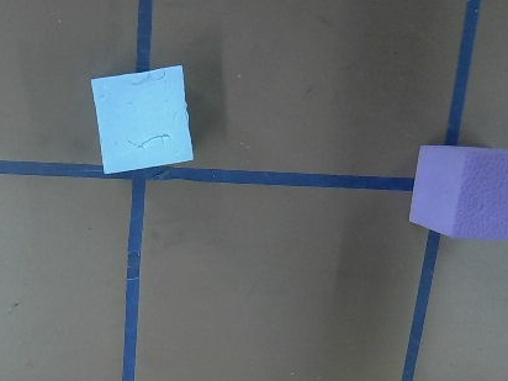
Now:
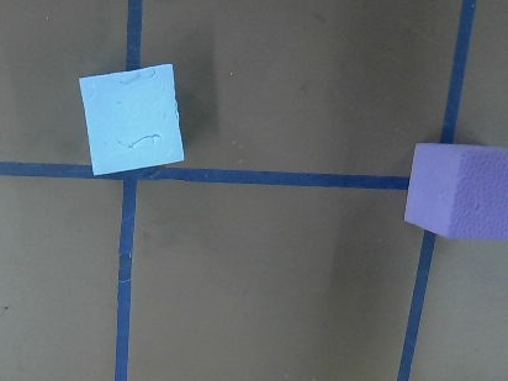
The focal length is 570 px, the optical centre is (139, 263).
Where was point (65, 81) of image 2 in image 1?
[77, 83]
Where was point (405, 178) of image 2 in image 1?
[409, 179]
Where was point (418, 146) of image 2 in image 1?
[423, 147]
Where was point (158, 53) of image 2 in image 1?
[168, 55]
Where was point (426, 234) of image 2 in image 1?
[430, 235]
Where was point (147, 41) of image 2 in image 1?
[157, 43]
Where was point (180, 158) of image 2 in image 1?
[189, 158]
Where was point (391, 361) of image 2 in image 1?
[395, 360]
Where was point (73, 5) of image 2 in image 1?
[85, 8]
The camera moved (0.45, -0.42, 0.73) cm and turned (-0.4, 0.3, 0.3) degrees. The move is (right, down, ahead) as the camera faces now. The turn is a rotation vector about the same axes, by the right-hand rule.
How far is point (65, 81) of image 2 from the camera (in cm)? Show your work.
Same point in image 1: (77, 83)
Lens distortion: small
Without the rotation = (77, 83) rotated by (0.4, -0.3, -0.3) degrees = (73, 79)
Shift in x = 73 - 65 = 8 px, too small to triangulate
Depth by eye: about 41.0 cm
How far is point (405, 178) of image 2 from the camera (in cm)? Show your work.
Same point in image 1: (409, 179)
Lens distortion: small
Without the rotation = (409, 179) rotated by (0.4, -0.3, -0.3) degrees = (405, 174)
Shift in y = 174 - 178 = -4 px, too small to triangulate
Depth by eye: about 43.5 cm
